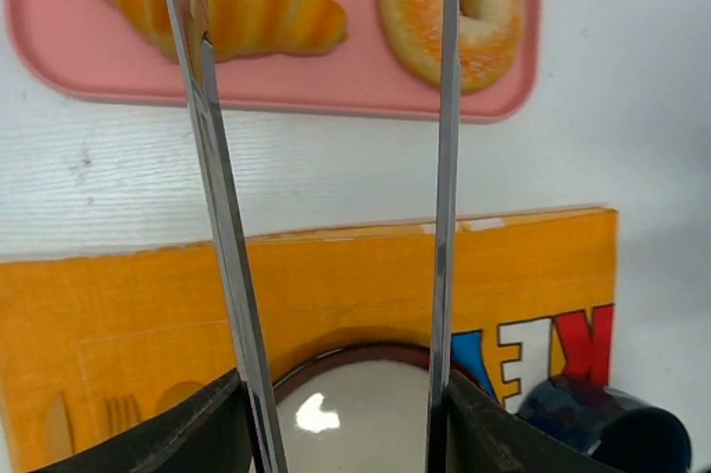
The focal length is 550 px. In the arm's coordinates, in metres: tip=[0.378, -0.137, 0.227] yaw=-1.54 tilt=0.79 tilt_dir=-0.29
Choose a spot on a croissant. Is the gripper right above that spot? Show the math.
Croissant: at (260, 13)
Spot straight below the gripper: (262, 299)
Error right in the picture ~ -0.003 m
Error up in the picture ~ 0.153 m
Picture right, in the arm's axes = (cos(yaw), sin(yaw)) = (cos(-1.54), sin(-1.54)) = (0.031, -1.000)
Picture up, in the arm's axes = (-sin(yaw), cos(yaw)) = (1.000, 0.031)
Move = error right * picture right + error up * picture up = -0.003 * (0.031, -1.000) + 0.153 * (1.000, 0.031) = (0.153, 0.008) m
New position = tip + move = (0.378, -0.137) + (0.153, 0.008) = (0.531, -0.129) m
Distance to move = sqrt(0.153**2 + 0.008**2) = 0.153 m
Lined up (within 0.02 m)? 0.153 >= 0.02, so no
